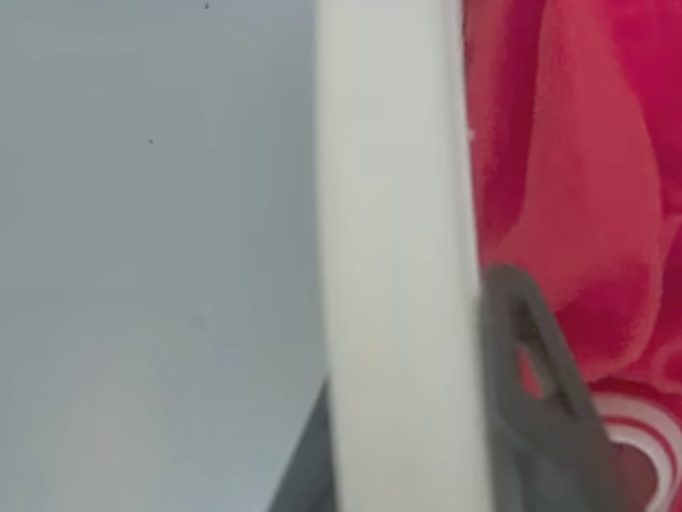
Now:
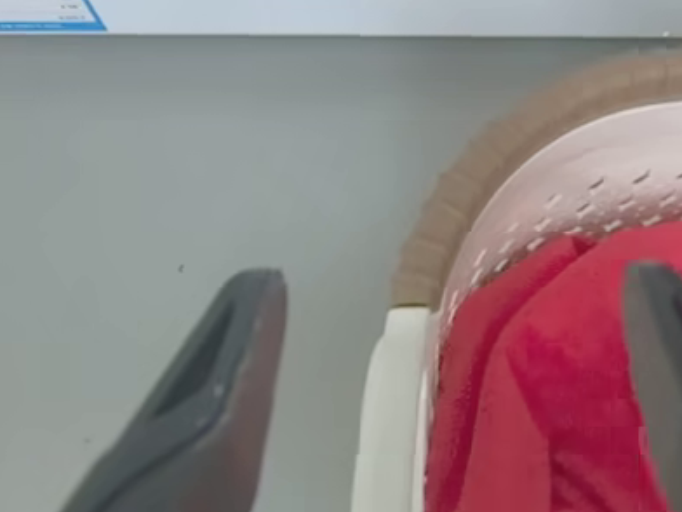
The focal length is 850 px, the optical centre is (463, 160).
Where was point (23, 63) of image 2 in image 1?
out of view
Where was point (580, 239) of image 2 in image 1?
out of view
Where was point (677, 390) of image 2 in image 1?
on the gripper
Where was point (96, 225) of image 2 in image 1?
out of view
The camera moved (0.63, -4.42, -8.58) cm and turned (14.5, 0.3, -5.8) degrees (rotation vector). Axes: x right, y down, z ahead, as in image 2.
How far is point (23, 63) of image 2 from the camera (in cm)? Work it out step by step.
In image 1: out of view, so can't triangulate
Estimated depth: about 32.5 cm
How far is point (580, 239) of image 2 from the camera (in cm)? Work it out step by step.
In image 1: out of view, so can't triangulate
Estimated depth: about 24.2 cm
